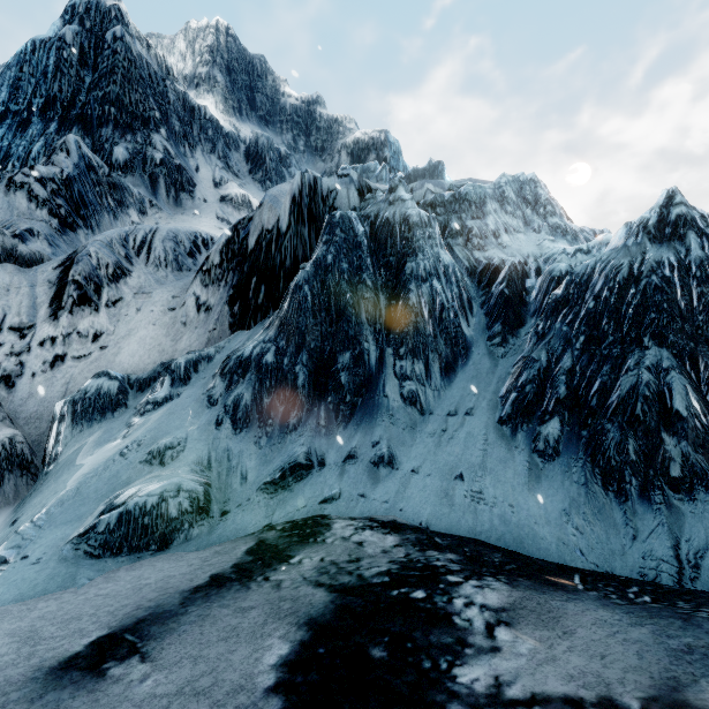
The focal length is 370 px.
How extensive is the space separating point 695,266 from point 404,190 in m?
4.11

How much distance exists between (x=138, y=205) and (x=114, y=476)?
12.1m

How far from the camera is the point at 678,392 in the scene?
2886mm

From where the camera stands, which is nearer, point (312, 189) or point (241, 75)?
point (312, 189)

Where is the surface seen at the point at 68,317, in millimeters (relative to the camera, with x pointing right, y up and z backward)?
(-4481, 579, -5713)

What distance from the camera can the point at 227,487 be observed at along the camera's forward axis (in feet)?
11.6

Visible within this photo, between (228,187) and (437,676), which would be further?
(228,187)

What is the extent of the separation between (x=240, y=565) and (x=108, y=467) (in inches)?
86.3

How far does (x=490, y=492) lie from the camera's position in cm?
303

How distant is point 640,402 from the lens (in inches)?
118

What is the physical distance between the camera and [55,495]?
3480 mm

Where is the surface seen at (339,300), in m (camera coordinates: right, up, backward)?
(-0.20, 0.72, -4.89)

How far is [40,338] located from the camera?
5.45 meters

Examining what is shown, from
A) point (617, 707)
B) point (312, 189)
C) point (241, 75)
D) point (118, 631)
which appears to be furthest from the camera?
point (241, 75)

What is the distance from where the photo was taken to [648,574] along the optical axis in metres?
2.36

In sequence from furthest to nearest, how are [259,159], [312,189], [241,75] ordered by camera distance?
[241,75]
[259,159]
[312,189]

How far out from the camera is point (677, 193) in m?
3.98

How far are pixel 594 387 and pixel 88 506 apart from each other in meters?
4.65

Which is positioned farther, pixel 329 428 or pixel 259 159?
pixel 259 159

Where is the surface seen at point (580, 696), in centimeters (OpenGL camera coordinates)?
(67, -101, -110)

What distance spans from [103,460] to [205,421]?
3.52 feet

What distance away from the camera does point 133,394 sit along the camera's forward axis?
511 centimetres

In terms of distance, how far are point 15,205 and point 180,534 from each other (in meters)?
8.40
